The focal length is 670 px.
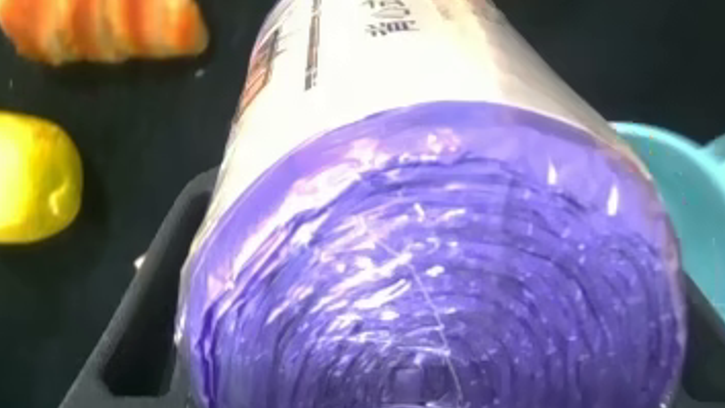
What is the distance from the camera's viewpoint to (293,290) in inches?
2.96

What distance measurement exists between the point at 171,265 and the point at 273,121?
0.03 meters

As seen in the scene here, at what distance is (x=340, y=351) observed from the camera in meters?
0.08

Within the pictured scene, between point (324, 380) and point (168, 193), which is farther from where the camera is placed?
point (168, 193)

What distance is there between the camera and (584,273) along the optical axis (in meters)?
0.08

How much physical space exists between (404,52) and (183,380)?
5.5 centimetres

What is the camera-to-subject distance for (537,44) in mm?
281

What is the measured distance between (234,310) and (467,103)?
36mm

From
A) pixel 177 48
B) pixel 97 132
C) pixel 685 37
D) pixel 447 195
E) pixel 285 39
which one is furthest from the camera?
pixel 97 132

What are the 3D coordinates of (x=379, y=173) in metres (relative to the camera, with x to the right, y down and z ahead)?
(0.002, -0.003, 0.073)

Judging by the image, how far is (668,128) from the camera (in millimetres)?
270

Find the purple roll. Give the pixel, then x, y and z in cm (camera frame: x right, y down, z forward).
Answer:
(439, 234), at (0.8, 0.3, 7.3)

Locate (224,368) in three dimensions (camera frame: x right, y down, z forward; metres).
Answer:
(-0.016, 0.019, 0.078)

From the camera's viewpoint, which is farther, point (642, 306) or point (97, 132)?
point (97, 132)

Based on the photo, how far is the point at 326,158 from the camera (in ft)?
0.24

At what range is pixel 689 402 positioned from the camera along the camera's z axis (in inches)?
3.38

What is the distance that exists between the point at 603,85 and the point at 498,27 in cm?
17.2

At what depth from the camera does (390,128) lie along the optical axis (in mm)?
75
